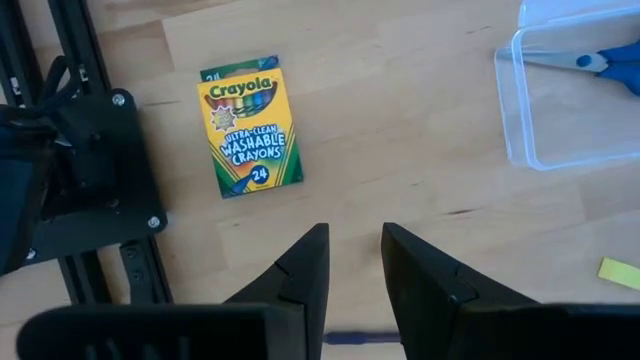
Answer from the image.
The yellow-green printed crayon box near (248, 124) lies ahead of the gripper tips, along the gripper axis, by 0.179m.
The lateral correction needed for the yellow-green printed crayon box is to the left.
